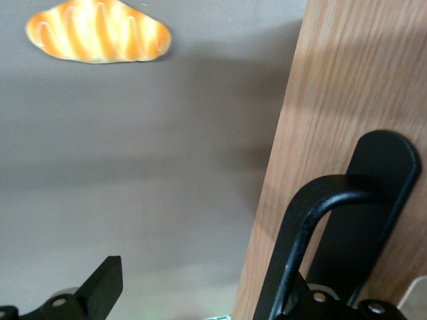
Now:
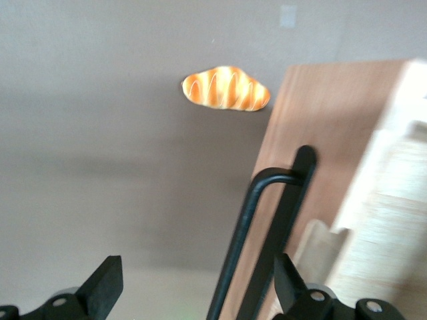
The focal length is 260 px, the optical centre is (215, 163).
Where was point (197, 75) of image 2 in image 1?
[44, 14]
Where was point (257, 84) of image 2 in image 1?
[142, 18]
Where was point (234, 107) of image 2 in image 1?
[118, 57]
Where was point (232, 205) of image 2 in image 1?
[158, 187]
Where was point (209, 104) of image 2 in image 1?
[78, 56]
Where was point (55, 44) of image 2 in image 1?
out of view
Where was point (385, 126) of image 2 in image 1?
out of view
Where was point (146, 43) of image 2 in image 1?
out of view
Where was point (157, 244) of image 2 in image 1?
[76, 247]
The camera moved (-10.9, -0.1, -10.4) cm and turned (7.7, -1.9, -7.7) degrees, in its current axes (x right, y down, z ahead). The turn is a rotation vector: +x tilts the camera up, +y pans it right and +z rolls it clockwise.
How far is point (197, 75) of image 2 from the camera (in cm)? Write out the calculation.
Same point in image 1: (44, 14)
Lens distortion: small
Without the rotation = (44, 14) rotated by (-7.7, 1.9, 7.7) degrees = (84, 41)
Shift in x = 84 - 197 = -113 px
Pixels from centre = 84 - 215 = -131 px
Depth = (focal length * move right - pixels from centre * move ahead) / shift = (260 * (-10.9) - (-131) * (-10.4)) / (-113) = (-2834 - 1362.4) / (-113) = -4196.4 / (-113) = 37.1 cm
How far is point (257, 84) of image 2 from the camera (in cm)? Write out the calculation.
Same point in image 1: (142, 18)
Lens distortion: small
Without the rotation = (142, 18) rotated by (-7.7, 1.9, 7.7) degrees = (172, 55)
Shift in x = 172 - 257 = -85 px
Pixels from centre = 172 - 215 = -43 px
Depth = (focal length * move right - pixels from centre * move ahead) / shift = (260 * (-10.9) - (-43) * (-10.4)) / (-85) = (-2834 - 447.2) / (-85) = -3281.2 / (-85) = 38.6 cm
